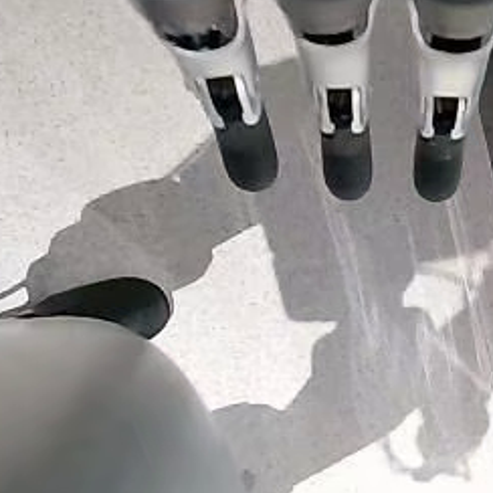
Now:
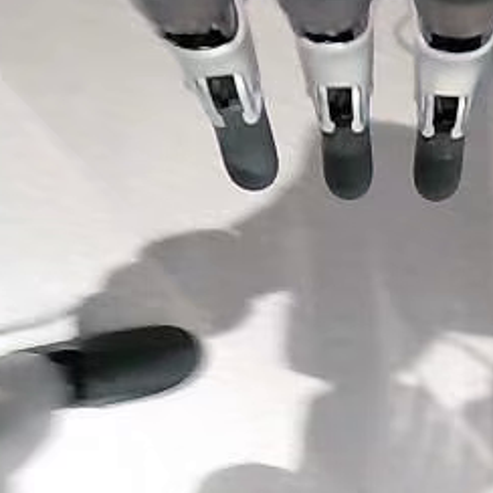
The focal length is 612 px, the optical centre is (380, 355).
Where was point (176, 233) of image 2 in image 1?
[117, 185]
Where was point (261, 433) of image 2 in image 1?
[242, 372]
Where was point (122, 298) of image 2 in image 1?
[71, 256]
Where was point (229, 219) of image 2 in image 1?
[170, 166]
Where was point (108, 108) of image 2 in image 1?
[14, 54]
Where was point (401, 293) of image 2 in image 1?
[352, 214]
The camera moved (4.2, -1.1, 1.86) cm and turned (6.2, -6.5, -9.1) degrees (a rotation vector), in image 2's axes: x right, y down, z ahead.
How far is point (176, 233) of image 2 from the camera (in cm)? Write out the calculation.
Same point in image 1: (117, 185)
Lens distortion: small
Without the rotation = (117, 185) rotated by (-6.2, 6.5, 9.1) degrees = (224, 228)
Disparity in x = 224 − 176 = 48 px
Pixels from centre = 224 − 380 = -156 px
Depth = (focal length × move right − pixels from centre × move ahead) ÷ disparity = (612 × 4.2 − (-156) × 1.86) ÷ 48 = (2570.4 − (-290.16)) ÷ 48 = 2860.56 ÷ 48 = 59.6 cm
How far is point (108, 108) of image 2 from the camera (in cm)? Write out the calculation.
Same point in image 1: (14, 54)
Lens distortion: too large to triangulate
Depth by eye ≈ 58.8 cm
